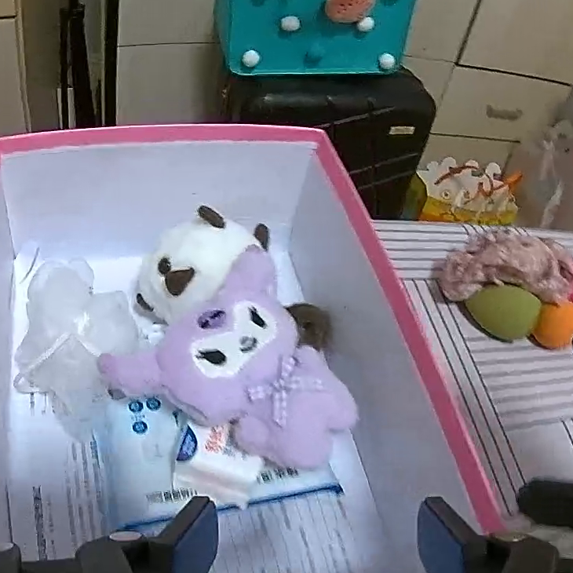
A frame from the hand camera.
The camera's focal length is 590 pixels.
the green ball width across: 2.0 in
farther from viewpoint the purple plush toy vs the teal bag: the teal bag
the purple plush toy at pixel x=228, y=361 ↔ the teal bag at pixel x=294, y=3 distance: 27.1 in
